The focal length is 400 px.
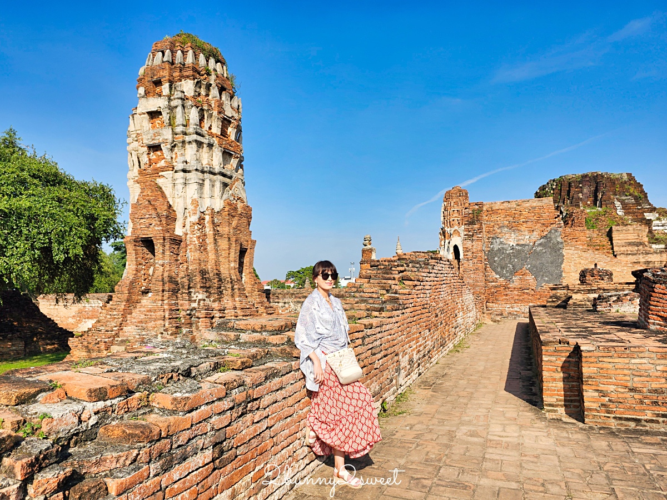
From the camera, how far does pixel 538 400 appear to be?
5.28 metres

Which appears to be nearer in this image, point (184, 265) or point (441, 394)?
point (441, 394)

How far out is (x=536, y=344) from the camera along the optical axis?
698cm

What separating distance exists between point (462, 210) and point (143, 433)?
724 inches

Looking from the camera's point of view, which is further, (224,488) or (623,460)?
(623,460)

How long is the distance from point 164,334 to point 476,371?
7.56 metres

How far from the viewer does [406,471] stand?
131 inches

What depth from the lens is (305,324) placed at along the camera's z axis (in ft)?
10.00

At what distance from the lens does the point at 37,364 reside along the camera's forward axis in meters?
12.8

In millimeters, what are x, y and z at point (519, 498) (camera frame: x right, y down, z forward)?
(1334, 1780, 2879)

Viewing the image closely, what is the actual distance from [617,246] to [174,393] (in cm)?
2167

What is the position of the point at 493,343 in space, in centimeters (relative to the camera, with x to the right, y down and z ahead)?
(420, 246, 1055)

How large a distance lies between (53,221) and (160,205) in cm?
289

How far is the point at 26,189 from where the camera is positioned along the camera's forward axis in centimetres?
1167

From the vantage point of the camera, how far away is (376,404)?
474cm

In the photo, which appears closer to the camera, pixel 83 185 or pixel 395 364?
pixel 395 364

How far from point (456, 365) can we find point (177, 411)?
660 cm

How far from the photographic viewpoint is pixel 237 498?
2449 millimetres

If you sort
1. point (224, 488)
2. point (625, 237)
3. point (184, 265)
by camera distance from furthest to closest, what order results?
point (625, 237), point (184, 265), point (224, 488)

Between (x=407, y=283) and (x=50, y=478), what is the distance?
565 cm

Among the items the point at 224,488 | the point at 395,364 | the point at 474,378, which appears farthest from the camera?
the point at 474,378

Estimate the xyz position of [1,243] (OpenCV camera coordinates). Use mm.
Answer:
(-8267, -159, 10008)

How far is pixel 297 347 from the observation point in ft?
10.6
